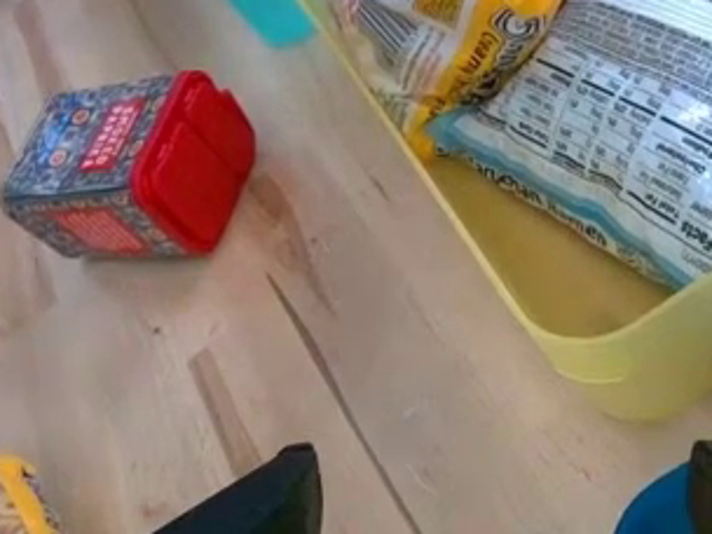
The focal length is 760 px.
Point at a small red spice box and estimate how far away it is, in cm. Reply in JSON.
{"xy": [129, 174], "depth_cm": 28.3}
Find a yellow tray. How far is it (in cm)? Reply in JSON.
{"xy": [649, 347], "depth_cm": 16.7}
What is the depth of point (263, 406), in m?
0.269
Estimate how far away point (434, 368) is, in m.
0.251
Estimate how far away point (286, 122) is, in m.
0.338
